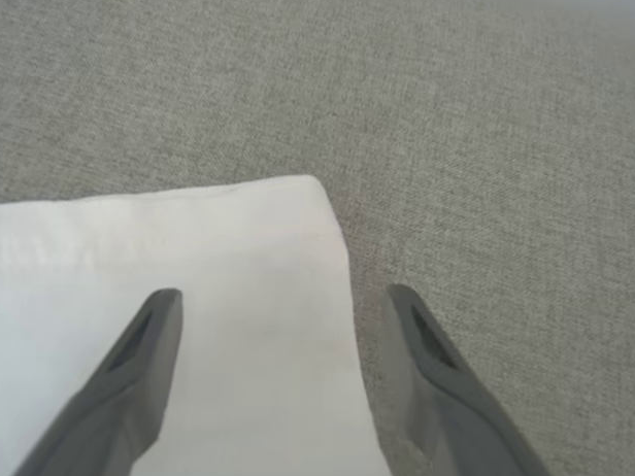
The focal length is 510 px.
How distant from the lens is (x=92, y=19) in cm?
14.6

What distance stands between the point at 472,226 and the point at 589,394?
48 millimetres

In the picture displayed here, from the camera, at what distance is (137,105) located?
0.14 meters

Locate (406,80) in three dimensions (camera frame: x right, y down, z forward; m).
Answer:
(0.026, -0.045, 0.152)

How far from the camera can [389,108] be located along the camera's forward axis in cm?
14.6

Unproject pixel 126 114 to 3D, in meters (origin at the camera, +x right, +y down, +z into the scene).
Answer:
(-0.050, -0.032, 0.133)

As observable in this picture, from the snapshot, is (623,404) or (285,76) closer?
(623,404)

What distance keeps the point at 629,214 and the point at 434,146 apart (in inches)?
2.17

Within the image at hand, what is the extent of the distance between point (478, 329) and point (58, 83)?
0.406 ft

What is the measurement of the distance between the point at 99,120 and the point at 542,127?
0.400ft

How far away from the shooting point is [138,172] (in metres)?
0.13

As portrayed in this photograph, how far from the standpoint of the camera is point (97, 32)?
144 mm

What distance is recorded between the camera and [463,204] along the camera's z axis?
134 mm

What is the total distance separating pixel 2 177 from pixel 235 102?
0.06 metres

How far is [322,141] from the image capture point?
13.8 centimetres

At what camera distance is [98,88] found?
0.444ft

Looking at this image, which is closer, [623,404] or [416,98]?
[623,404]

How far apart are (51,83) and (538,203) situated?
13.2cm

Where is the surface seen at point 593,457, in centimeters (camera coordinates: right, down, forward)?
(6.0, 4.8, 10.6)

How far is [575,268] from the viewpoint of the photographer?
5.01 inches
